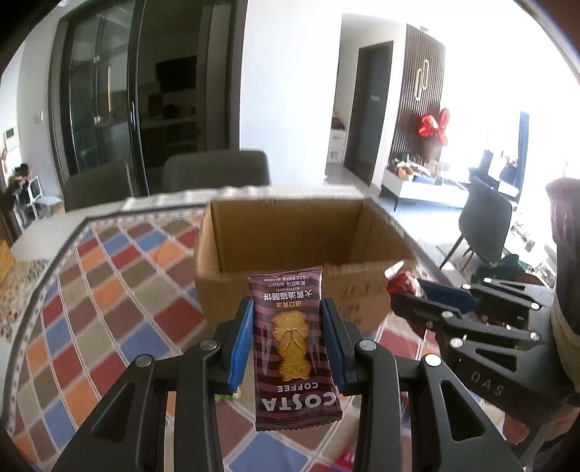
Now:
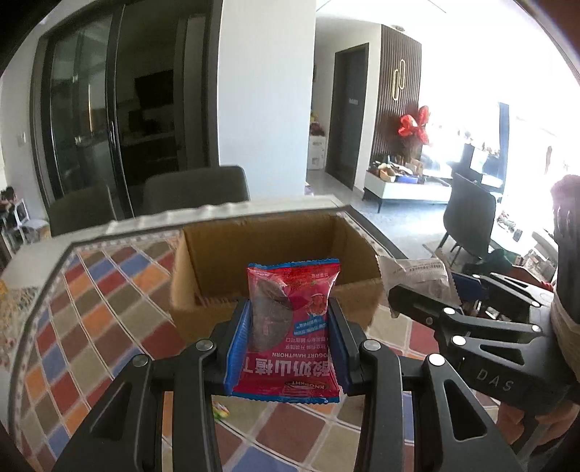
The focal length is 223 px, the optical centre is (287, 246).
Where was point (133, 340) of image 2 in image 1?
[145, 314]
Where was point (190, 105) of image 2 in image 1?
[213, 90]
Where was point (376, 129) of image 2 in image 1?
[397, 127]
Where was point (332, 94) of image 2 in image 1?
[355, 89]
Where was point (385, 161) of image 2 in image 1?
[404, 159]
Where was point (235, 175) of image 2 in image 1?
[258, 159]
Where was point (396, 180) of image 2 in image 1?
[414, 180]
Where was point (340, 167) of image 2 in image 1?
[359, 162]
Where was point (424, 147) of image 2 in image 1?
[443, 148]
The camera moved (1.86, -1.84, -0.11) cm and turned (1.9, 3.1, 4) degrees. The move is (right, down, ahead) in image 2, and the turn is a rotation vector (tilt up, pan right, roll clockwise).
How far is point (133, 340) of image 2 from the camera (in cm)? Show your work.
In image 1: (145, 314)
Lens distortion: too large to triangulate
Estimated depth ~ 28.1 cm
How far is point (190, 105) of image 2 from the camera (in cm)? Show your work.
In image 1: (213, 90)
Lens distortion: too large to triangulate
Estimated depth ~ 117.1 cm
